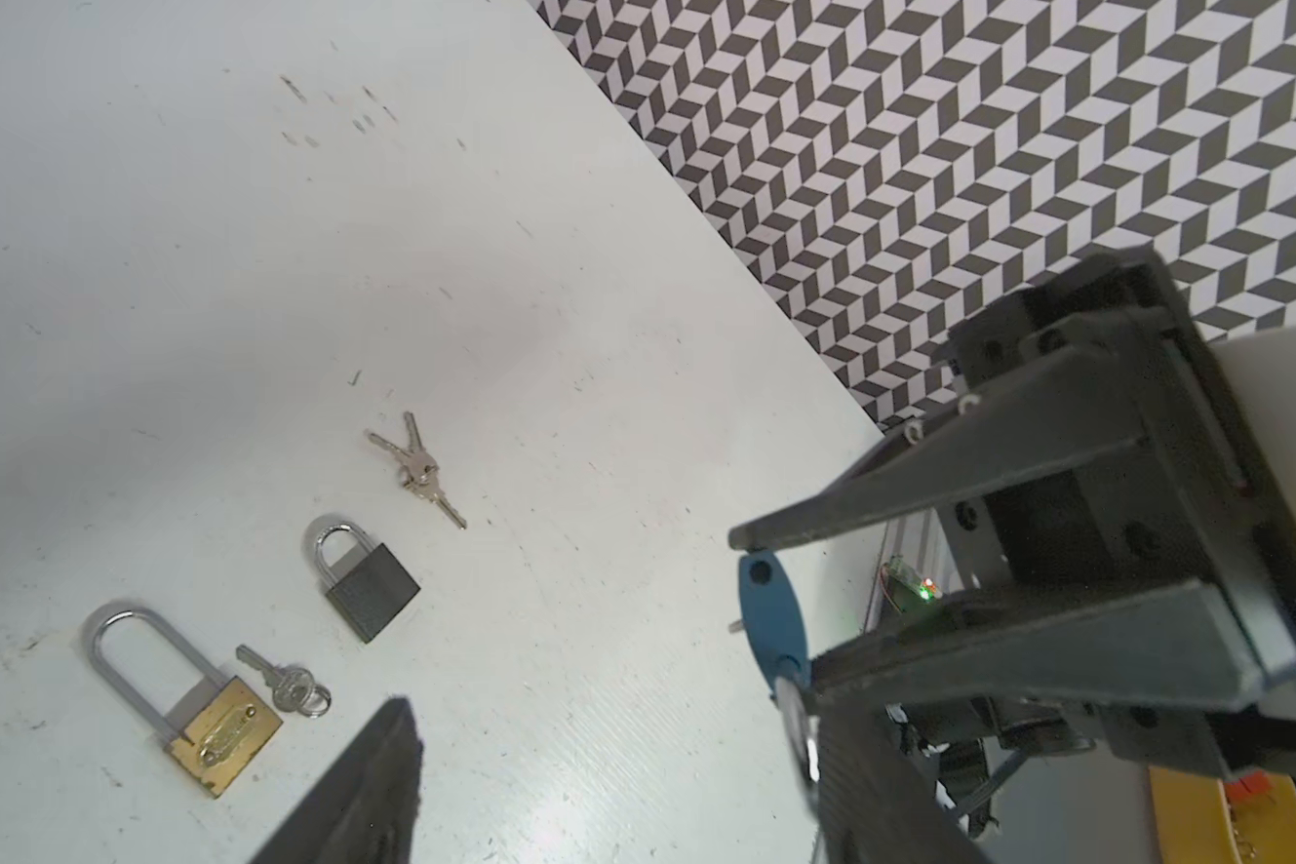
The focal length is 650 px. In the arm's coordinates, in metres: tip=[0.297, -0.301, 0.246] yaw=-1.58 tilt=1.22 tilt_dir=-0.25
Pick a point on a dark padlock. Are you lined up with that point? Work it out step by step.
Dark padlock: pixel (372, 587)
Where the gripper would land if it went straight down: (266, 859)
Gap right in the image ≈ 0.015 m
Gap up in the image ≈ 0.093 m
Image right, in the arm's axes = (cos(yaw), sin(yaw)) = (cos(-1.58), sin(-1.58)) = (-0.009, -1.000)
Image up, in the arm's axes = (-sin(yaw), cos(yaw)) = (1.000, -0.009)
Move = gap right × image right + gap up × image up = 0.015 × (-0.009, -1.000) + 0.093 × (1.000, -0.009) = (0.093, -0.016) m
New position = tip + move = (0.297, -0.301) + (0.093, -0.016) = (0.390, -0.317) m
Distance to move = √(0.093² + (-0.016)²) = 0.094 m
Lined up (within 0.02 m)? 0.094 ≥ 0.02, so no
